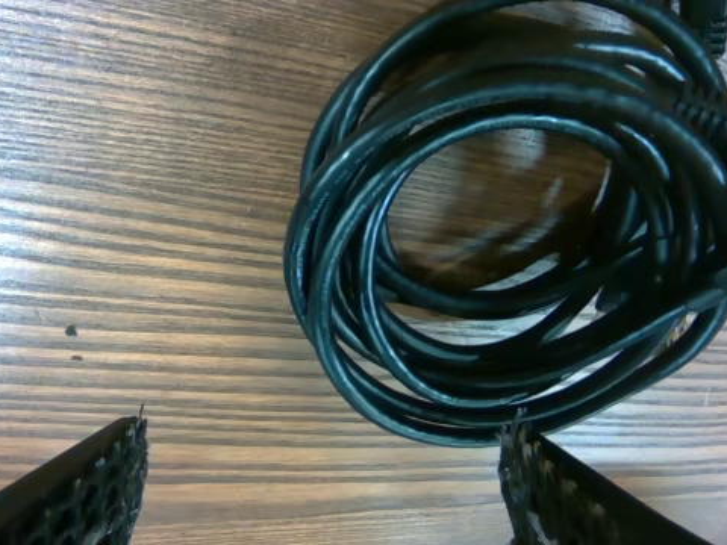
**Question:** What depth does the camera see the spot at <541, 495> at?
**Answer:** Looks like 0.083 m.

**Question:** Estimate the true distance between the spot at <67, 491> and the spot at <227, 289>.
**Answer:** approx 0.086 m

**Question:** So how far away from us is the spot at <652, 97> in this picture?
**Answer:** That's 0.099 m.

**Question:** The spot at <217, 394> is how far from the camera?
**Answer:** Estimated at 0.168 m.

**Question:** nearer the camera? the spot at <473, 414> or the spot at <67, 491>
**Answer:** The spot at <67, 491> is closer.

